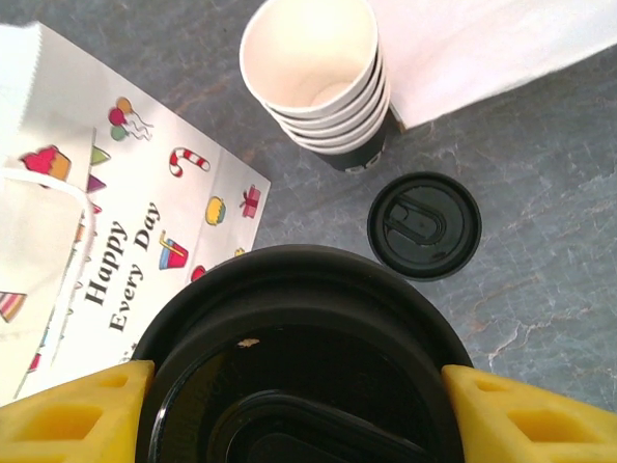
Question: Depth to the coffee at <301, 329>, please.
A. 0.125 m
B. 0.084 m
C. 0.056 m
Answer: B. 0.084 m

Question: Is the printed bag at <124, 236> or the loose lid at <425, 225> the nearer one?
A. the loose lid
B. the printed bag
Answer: B. the printed bag

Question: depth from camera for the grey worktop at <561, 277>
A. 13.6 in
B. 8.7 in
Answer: A. 13.6 in

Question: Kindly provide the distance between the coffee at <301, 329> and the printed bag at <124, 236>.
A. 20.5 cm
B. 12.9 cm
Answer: A. 20.5 cm

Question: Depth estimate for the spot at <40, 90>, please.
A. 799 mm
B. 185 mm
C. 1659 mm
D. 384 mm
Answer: B. 185 mm

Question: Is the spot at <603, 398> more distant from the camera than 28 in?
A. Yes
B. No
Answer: B. No

